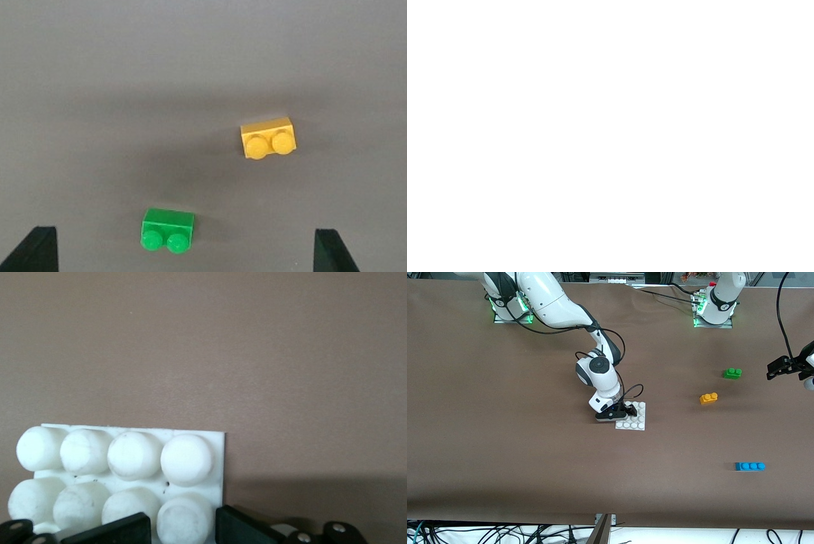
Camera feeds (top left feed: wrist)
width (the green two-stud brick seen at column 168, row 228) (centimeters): 4.6
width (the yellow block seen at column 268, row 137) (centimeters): 4.1
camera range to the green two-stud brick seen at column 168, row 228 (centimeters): 53.8
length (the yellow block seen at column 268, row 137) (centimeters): 6.0
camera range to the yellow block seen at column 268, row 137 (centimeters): 51.3
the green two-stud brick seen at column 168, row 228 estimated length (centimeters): 6.4
